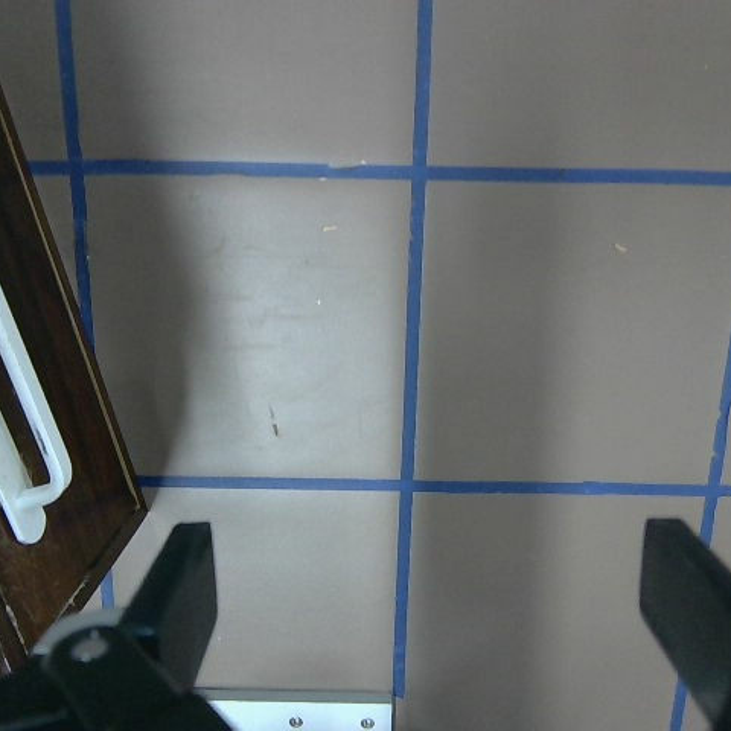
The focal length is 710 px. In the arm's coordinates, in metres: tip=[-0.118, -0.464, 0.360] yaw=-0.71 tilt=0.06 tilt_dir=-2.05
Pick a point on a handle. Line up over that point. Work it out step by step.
Handle: at (12, 354)
Where the gripper would land: (396, 285)
Gap right in the image ~ -0.194 m
Gap up in the image ~ -0.006 m
Image right, in the arm's axes = (cos(yaw), sin(yaw)) = (cos(-0.71), sin(-0.71)) = (0.758, -0.652)
Image up, in the arm's axes = (-sin(yaw), cos(yaw)) = (0.652, 0.758)
Move = gap right * image right + gap up * image up = -0.194 * (0.758, -0.652) + (-0.006) * (0.652, 0.758) = (-0.151, 0.122) m
New position = tip + move = (-0.118, -0.464) + (-0.151, 0.122) = (-0.269, -0.342) m
Distance to move = sqrt((-0.151)**2 + 0.122**2) = 0.194 m
Lined up to begin with (within 0.02 m)? 0.194 >= 0.02, so no
